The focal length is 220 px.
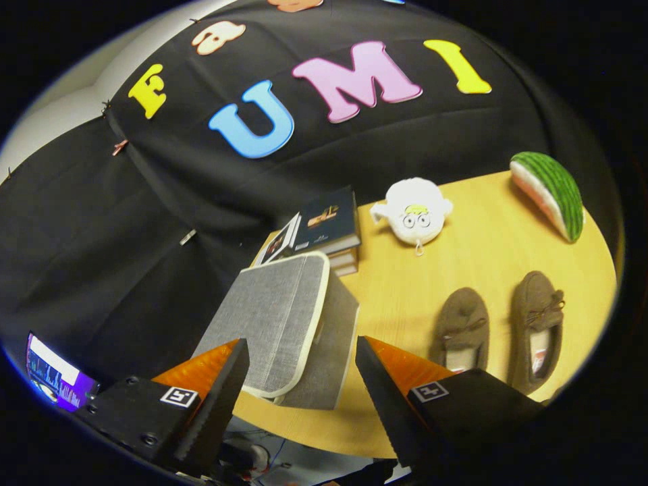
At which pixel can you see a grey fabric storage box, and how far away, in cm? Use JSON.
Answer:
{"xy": [298, 337], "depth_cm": 22.3}

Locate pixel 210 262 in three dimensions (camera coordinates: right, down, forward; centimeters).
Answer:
(-61.7, 12.2, 109.7)

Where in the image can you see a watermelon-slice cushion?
[549, 192]

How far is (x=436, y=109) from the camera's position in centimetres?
53.9

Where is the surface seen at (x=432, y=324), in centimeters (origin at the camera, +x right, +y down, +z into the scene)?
(19.1, 15.7, 32.6)

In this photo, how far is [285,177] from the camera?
2.714ft

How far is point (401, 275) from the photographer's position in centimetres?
45.3

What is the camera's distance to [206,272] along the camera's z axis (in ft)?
3.464

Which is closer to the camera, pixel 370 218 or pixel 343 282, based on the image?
pixel 343 282

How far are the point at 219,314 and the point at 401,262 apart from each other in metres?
0.396

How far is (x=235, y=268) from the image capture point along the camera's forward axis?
1164mm

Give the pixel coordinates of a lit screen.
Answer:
(55, 374)

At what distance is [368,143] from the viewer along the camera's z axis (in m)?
0.689

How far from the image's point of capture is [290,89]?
0.567m

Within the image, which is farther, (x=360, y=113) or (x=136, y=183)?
(x=136, y=183)

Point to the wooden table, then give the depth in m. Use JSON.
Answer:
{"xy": [406, 290], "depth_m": 0.417}

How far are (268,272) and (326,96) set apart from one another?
2.183ft

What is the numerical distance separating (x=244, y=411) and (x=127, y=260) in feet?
2.830

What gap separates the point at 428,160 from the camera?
0.687 m

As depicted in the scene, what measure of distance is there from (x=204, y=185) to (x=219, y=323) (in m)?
0.821

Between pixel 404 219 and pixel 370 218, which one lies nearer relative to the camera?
pixel 404 219

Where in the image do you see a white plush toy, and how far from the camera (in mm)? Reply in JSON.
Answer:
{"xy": [416, 216], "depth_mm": 453}
